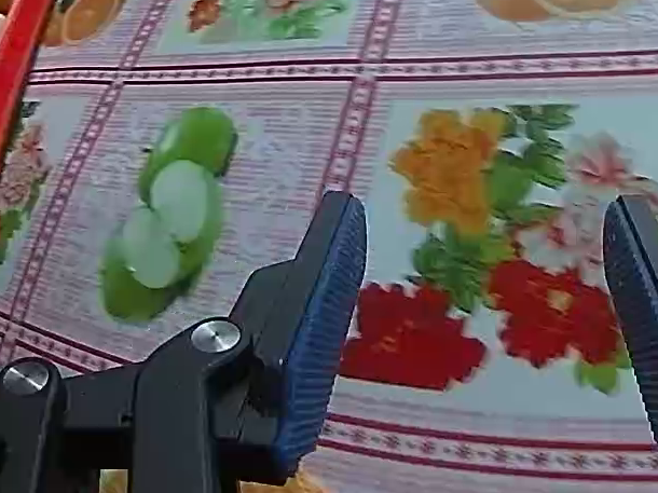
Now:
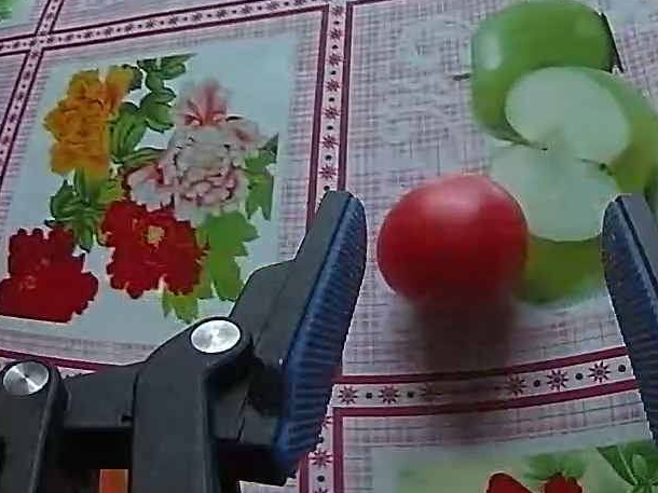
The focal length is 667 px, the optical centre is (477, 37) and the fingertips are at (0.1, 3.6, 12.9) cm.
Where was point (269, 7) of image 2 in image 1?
out of view
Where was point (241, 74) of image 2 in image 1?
[640, 132]
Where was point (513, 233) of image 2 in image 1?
out of view
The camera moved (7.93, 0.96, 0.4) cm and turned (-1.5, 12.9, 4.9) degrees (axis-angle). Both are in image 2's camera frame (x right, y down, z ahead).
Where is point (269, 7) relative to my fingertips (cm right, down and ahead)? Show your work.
In image 1: out of view, so can't triangulate
Depth ≈ 21.3 cm
Right of the camera ≈ -6.9 cm
Down from the camera ≈ -1.0 cm
Offset = (right, down, depth) - fingertips = (-6.9, -1.0, 21.3) - (0.1, 3.6, 12.9) = (-7.0, -4.6, 8.4) cm
Would the fingertips close on that exact spot? no
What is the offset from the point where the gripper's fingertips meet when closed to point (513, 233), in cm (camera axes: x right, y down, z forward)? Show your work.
In image 1: out of view, so can't triangulate
Depth ≈ 13.6 cm
Right of the camera = (x - centre x) × depth / focal length = (513 - 477) × 13.6 / 667 = 0.7 cm
Down from the camera = (y - centre y) × depth / focal length = (233 - 37) × 13.6 / 667 = 4.0 cm
Offset = (right, down, depth) - fingertips = (0.7, 4.0, 13.6) - (0.1, 3.6, 12.9) = (0.6, 0.4, 0.7) cm
Would the fingertips close on that exact spot? maybe
